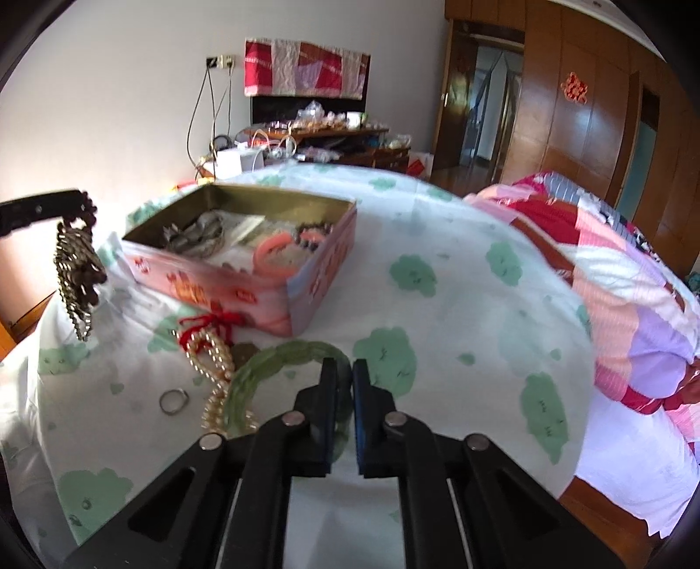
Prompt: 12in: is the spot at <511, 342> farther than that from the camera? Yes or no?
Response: no

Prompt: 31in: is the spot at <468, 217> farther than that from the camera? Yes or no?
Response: no

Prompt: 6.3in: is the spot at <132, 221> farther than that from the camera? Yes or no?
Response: yes

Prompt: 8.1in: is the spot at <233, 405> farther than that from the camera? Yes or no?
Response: no

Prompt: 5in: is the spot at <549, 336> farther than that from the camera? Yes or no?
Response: yes

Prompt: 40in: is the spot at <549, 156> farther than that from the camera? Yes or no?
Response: yes

